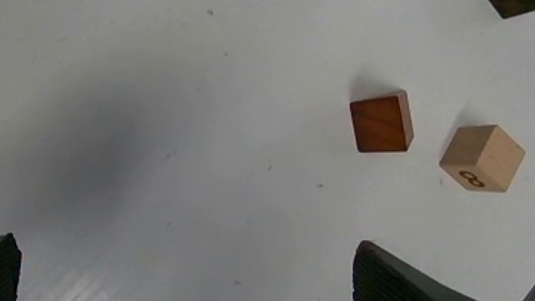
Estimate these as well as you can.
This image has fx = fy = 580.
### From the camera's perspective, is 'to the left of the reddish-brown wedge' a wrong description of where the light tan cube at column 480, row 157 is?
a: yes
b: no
a: yes

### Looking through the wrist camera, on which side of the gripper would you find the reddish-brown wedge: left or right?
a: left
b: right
b: right

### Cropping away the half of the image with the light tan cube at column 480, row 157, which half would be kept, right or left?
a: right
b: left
b: left

